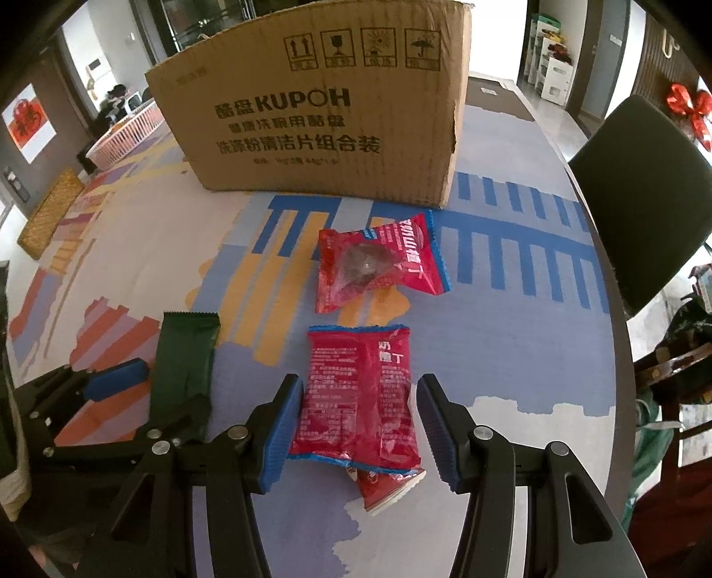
### Give me the range from the camera to the point at column 226, row 417.
~13.8cm

### Say the depth of the point at column 324, row 196.
~20.7cm

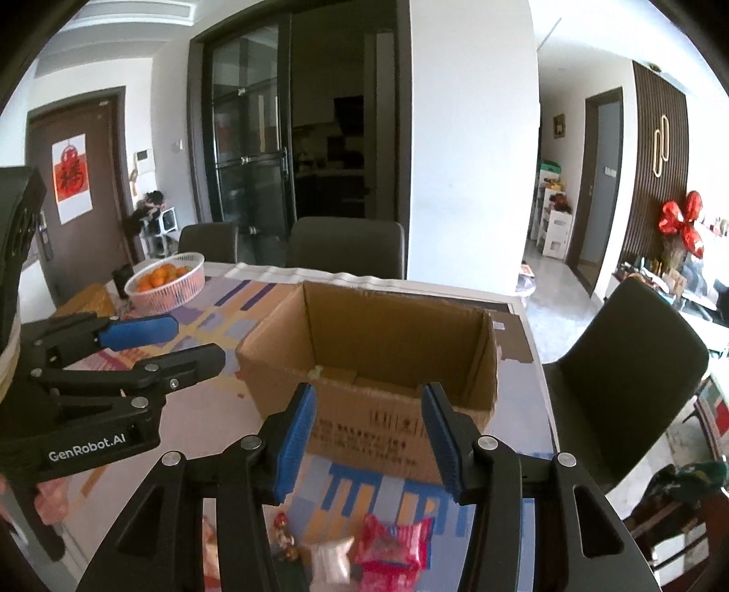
### Give me the range from the camera to the point at column 229, row 185.
~166.1cm

### Say the depth of the point at column 411, row 411.
~19.6cm

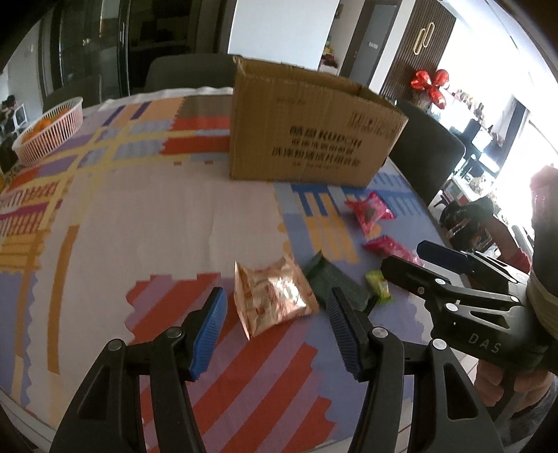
### Give me the range from the camera to the point at column 291, row 265.
~21.3cm

### Say the depth of the point at column 224, row 275.
~20.9cm

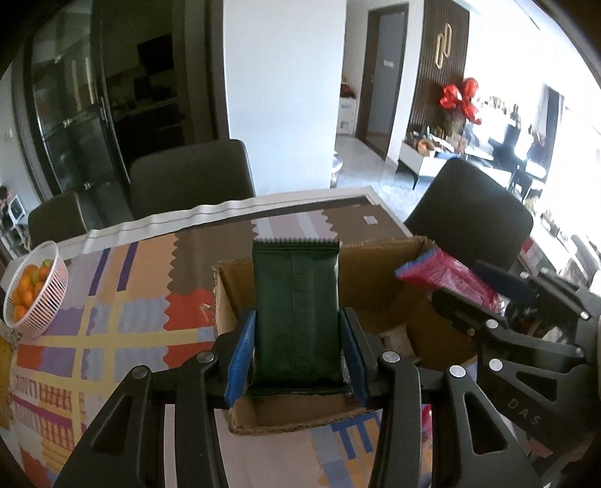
### Give me the range from the camera to the point at column 119, row 179.
~110.3cm

### Say the depth of the point at column 210, row 367.
~6.9cm

